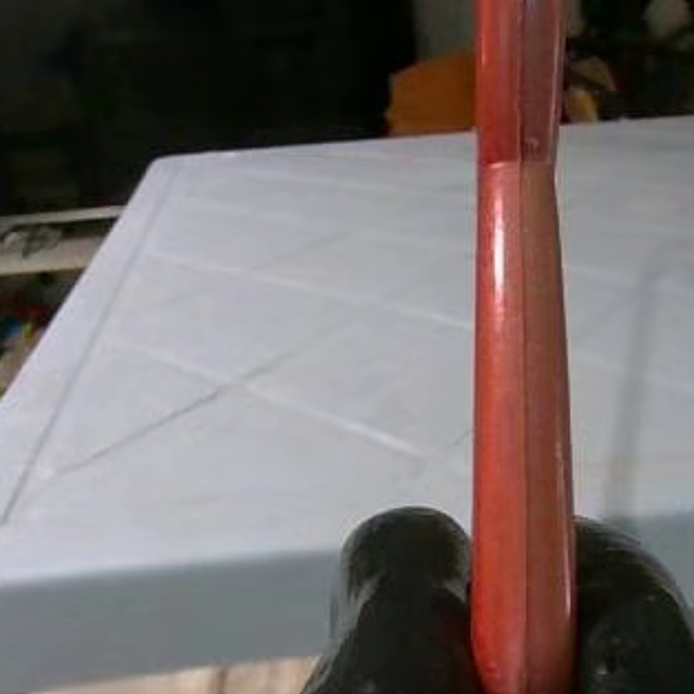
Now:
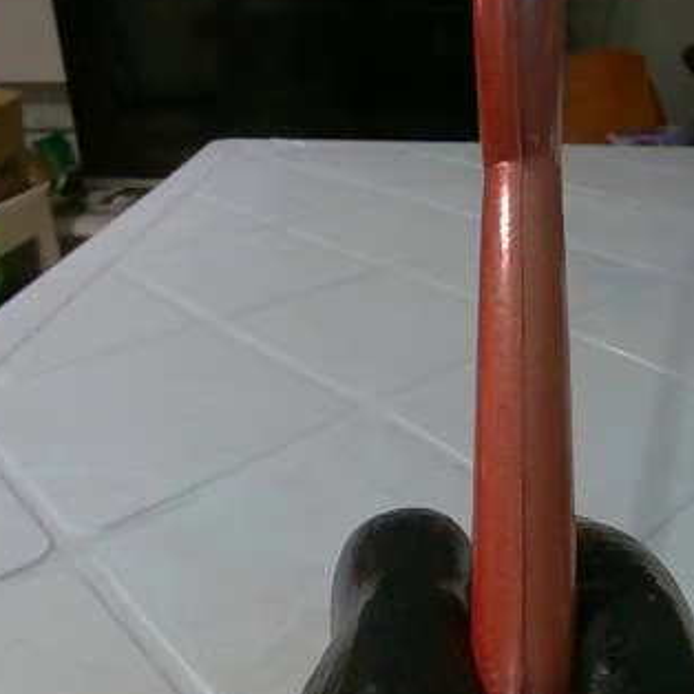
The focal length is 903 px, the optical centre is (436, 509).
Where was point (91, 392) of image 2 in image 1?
[189, 322]
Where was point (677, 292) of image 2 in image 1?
[566, 225]
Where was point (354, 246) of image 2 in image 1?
[319, 221]
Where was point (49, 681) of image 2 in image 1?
[270, 439]
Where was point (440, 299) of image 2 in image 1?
[400, 247]
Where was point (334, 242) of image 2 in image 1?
[302, 220]
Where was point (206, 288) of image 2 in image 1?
[225, 258]
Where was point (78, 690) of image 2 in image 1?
[288, 440]
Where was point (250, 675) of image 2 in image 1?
[379, 425]
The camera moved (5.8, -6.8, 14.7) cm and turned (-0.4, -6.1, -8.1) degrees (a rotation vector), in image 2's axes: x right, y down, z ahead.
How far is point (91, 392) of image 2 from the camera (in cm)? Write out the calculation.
Same point in image 1: (189, 322)
Lens distortion: small
Corrected for the turn = (189, 322) rotated by (0.4, 6.1, 8.1) degrees = (318, 294)
Parallax in x = 318 − 91 = 227 px
Pixels from centre = 318 − 436 = -118 px
Depth = (focal length × move right − pixels from centre × move ahead) / parallax = (903 × 5.8 − (-118) × 14.7) / 227 = (5237.4 − (-1734.6)) / 227 = 6972 / 227 = 30.7 cm
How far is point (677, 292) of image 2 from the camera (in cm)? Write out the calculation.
Same point in image 1: (566, 225)
Lens distortion: small
Corrected for the turn = (566, 225) rotated by (0.4, 6.1, 8.1) degrees = (707, 240)
Parallax in y = 240 − 292 = -52 px
Pixels from centre = 240 − 509 = -269 px
Depth = (focal length × move down − pixels from centre × move ahead) / parallax = (903 × (-6.8) − (-269) × 14.7) / (-52) = (-6140.4 − (-3954.3)) / (-52) = -2186.1 / (-52) = 42.0 cm
